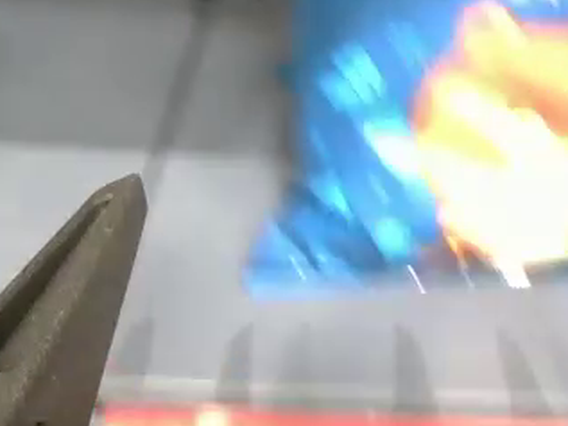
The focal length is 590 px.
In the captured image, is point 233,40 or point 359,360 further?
point 233,40

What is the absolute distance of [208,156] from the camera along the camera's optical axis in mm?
309

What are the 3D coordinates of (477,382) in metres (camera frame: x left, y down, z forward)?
(-0.076, 0.066, 0.221)

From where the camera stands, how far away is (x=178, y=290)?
25.1 cm

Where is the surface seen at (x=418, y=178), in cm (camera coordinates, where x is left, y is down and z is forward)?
(-5.2, -1.3, 22.1)

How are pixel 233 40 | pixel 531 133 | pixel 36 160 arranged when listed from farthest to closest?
1. pixel 233 40
2. pixel 36 160
3. pixel 531 133

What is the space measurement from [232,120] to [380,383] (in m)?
0.174

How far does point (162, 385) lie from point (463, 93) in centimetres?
15.4

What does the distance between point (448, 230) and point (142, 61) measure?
23.0 cm

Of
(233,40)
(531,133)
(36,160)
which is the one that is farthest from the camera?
(233,40)

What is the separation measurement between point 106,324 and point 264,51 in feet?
1.005

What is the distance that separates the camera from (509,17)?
191 mm

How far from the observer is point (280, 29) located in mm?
401

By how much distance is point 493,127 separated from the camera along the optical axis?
210mm

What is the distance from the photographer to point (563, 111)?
0.202 metres

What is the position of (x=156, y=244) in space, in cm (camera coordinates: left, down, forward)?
(5.7, 1.4, 26.8)

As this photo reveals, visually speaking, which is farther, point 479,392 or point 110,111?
point 110,111

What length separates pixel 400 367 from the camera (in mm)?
226

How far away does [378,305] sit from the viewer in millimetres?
246

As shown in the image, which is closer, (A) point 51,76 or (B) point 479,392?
(B) point 479,392

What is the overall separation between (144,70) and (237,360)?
0.680ft

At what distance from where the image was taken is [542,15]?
0.622 ft
